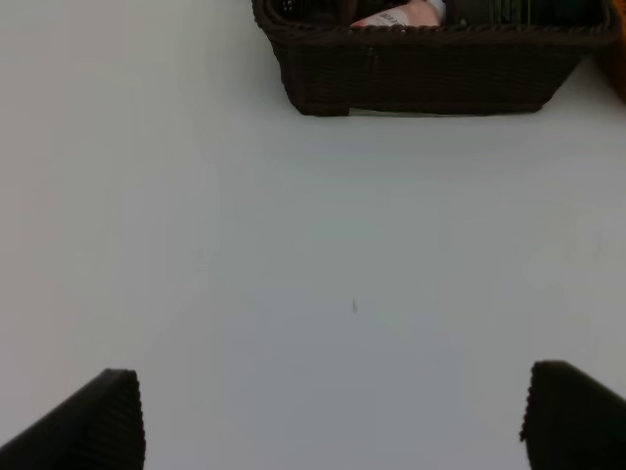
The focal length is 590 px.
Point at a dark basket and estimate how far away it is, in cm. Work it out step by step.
Position in the image: (430, 72)
Edge pixels: (276, 57), (583, 57)
Size in pixels = 583 − 276 = 307 px
Physical size ≈ 24.3 cm
Distance = focal length × physical size / size in pixels = 590 × 24.3 / 307 = 46.7 cm
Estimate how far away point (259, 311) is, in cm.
41.2
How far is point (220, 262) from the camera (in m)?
0.435
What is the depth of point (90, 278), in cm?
42.2
